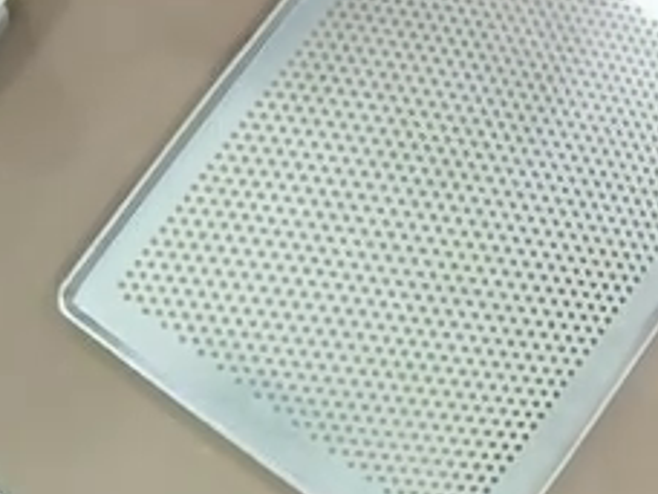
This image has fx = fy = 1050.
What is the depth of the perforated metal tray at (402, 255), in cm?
65.0
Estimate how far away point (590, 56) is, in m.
0.63
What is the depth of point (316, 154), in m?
0.62
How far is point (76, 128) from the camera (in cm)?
62.2
